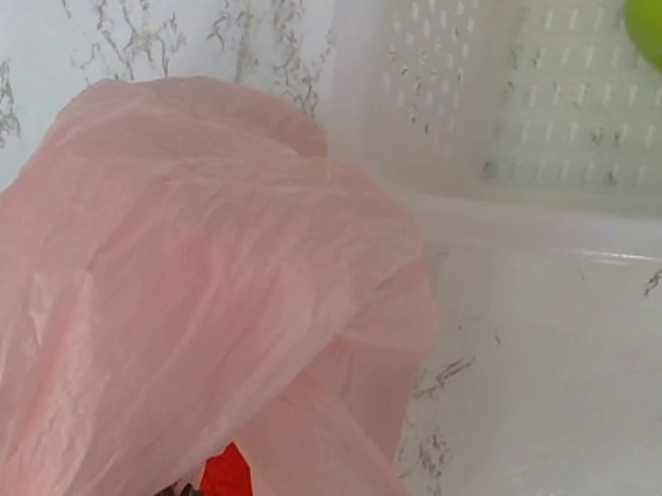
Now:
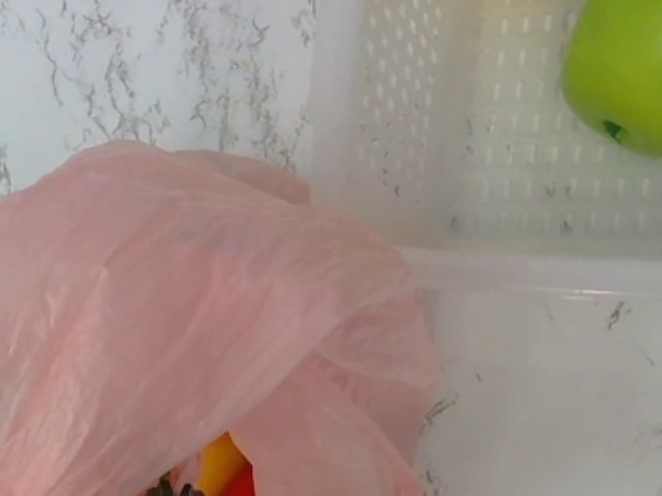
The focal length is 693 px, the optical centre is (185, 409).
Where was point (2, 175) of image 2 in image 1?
[4, 92]
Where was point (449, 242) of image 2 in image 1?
[479, 190]
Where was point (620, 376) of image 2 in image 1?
[652, 348]
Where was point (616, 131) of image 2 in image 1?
out of view
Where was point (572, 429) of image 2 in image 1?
[593, 401]
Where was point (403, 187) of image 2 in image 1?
[433, 126]
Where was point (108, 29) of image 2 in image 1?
out of view
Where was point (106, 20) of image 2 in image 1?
out of view
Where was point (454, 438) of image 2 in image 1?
[466, 403]
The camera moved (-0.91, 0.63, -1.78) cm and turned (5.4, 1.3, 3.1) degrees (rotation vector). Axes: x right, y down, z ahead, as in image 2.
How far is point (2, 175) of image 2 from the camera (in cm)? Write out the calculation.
Match in image 1: (4, 92)
Lens distortion: small
With the camera's turn undone = (4, 92) rotated by (-5.4, -1.3, -3.1) degrees = (-21, 176)
Parallax in x = -21 - 2 = -23 px
Pixels from centre = -21 - 185 = -206 px
Depth = (focal length * move right - pixels from centre * move ahead) / parallax = (693 * (-0.91) - (-206) * (-1.78)) / (-23) = (-630.63 - 366.68) / (-23) = -997.31 / (-23) = 43.4 cm
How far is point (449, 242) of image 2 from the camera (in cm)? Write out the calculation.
Match in image 1: (479, 190)
Lens distortion: small
With the camera's turn undone = (479, 190) rotated by (-5.4, -1.3, -3.1) degrees = (443, 247)
Parallax in x = 443 - 449 = -6 px, too small to triangulate
Estimated depth ~ 33.8 cm
